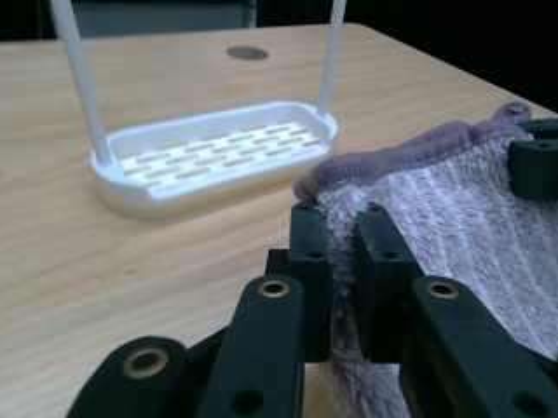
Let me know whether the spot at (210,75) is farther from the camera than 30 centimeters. Yes.
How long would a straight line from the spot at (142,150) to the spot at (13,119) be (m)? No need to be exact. 0.12 meters.
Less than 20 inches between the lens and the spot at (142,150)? Yes.
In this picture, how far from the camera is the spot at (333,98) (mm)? 378 millimeters.
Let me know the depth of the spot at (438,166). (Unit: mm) 130 millimeters.
